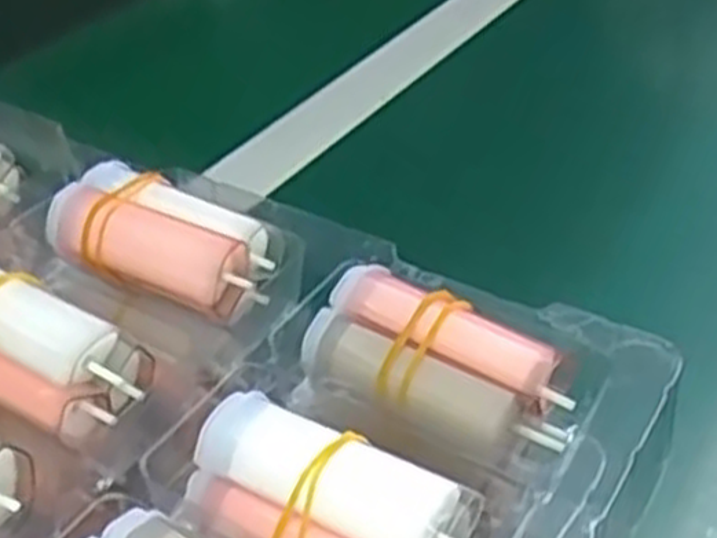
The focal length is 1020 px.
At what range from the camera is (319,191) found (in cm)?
114.5

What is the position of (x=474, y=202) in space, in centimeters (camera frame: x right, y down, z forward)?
(12.6, -7.2, 111.7)

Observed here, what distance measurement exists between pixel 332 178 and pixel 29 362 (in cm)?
89.3

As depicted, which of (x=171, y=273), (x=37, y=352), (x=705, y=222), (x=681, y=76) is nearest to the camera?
(x=37, y=352)

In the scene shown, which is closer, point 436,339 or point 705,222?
point 436,339

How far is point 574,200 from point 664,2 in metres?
0.246

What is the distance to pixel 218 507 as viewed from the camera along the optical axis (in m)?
0.235

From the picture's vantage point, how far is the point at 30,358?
26.0cm

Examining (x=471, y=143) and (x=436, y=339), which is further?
(x=471, y=143)

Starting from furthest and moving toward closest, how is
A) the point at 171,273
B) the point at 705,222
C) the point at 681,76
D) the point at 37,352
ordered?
the point at 705,222, the point at 681,76, the point at 171,273, the point at 37,352

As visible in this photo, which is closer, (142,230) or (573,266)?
(142,230)

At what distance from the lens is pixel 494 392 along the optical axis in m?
0.250

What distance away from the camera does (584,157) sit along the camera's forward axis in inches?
41.16

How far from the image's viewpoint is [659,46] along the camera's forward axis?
3.043 feet

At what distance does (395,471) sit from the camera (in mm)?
226

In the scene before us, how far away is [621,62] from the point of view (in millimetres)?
957

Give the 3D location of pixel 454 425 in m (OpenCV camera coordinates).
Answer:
(0.024, 0.039, 0.253)

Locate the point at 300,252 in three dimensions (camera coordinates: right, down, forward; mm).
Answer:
(-17, -5, 309)

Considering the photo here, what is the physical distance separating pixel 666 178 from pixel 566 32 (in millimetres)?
183

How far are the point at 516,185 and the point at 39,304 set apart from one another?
85.9 cm

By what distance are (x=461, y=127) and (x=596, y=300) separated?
25.0 centimetres

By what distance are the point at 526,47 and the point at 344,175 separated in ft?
0.836

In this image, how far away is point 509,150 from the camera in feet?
3.511
